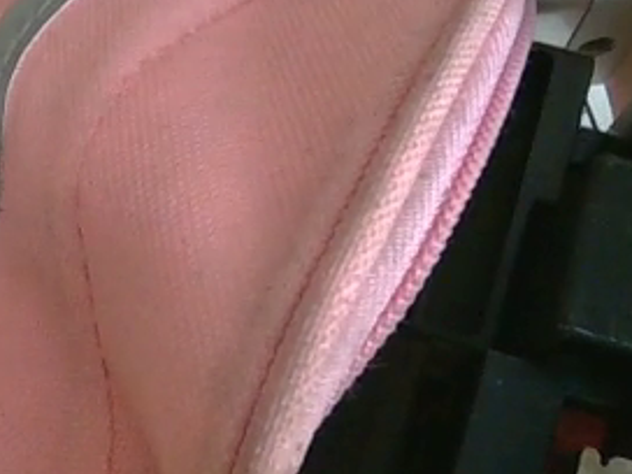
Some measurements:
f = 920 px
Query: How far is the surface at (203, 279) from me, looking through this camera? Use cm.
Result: ~8.4 centimeters
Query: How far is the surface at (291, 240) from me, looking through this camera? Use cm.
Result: ~8.1 centimeters
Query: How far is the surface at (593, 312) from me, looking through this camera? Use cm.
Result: ~10.4 centimeters
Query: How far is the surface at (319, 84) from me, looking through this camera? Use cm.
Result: ~9.1 centimeters
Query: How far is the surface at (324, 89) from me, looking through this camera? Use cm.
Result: ~9.1 centimeters
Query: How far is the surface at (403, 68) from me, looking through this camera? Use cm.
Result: ~8.8 centimeters
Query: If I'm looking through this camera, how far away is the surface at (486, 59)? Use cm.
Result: ~8.8 centimeters
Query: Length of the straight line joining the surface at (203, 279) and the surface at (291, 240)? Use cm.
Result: ~1.0 centimeters
